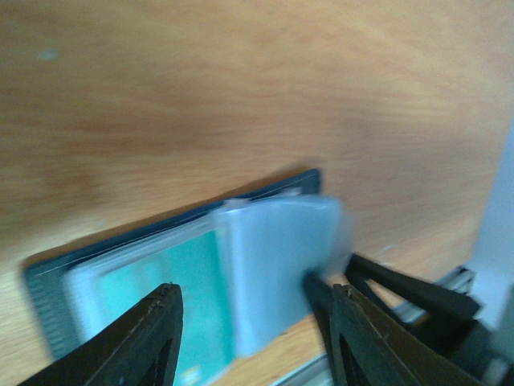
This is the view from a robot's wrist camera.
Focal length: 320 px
Measured left/right from the fingertips, the holder at pixel 48,277 sits 75 millimeters left.
Taken left-right from the claw, the teal credit card at pixel 196,293 is located 28 millimeters left.
Distance from the claw tips to the pale sleeve at pixel 277,257 is estimated at 79 millimeters.
The holder at pixel 48,277 lies ahead of the gripper tips, along the gripper axis, by 15 millimeters.
From the lens, the teal credit card at pixel 196,293 is about 147 millimeters away.
